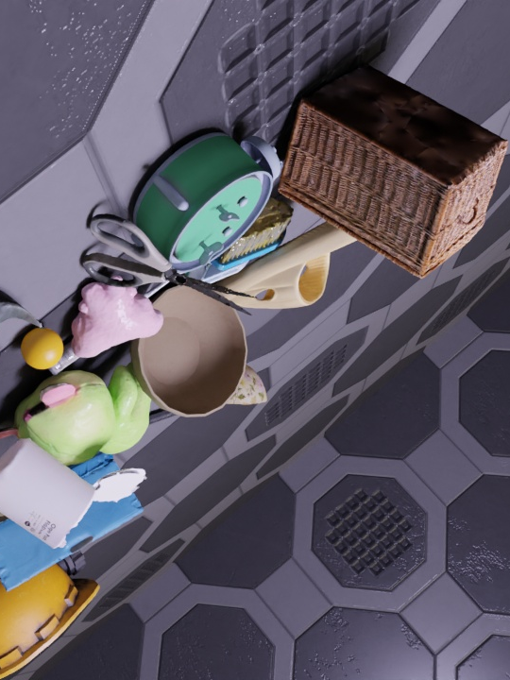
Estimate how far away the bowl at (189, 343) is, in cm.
99.8
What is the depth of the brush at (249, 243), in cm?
94.8
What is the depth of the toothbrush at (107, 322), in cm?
91.0
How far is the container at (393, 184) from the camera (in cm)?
85.6
